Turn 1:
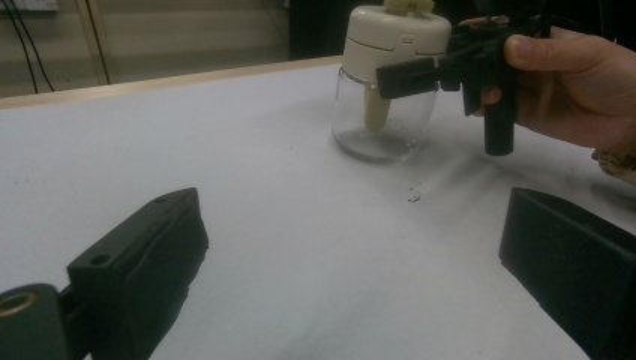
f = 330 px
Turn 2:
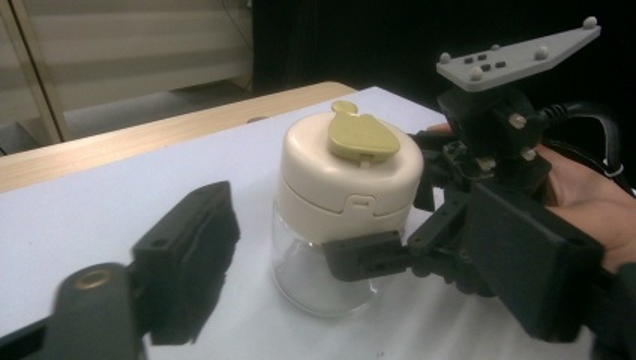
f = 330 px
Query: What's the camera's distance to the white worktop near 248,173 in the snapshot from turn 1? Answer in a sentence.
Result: From the lens, the white worktop near 248,173 in the snapshot from turn 1 is about 25.5 cm away.
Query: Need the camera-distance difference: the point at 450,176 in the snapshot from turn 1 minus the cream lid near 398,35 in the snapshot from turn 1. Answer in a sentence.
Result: The depth of the point at 450,176 in the snapshot from turn 1 minus the depth of the cream lid near 398,35 in the snapshot from turn 1 comes out to 5.6 cm.
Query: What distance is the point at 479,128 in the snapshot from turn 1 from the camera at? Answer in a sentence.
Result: The distance between the lens and the point at 479,128 in the snapshot from turn 1 is 37.5 cm.
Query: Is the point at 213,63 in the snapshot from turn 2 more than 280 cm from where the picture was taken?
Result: No.
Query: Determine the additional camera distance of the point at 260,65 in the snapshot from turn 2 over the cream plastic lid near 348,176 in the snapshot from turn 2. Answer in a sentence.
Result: Along the optical axis, the point at 260,65 in the snapshot from turn 2 lies beyond the cream plastic lid near 348,176 in the snapshot from turn 2 by 139.5 cm.
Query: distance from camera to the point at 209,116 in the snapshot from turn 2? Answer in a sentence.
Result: The point at 209,116 in the snapshot from turn 2 sits 47.6 cm from the camera.
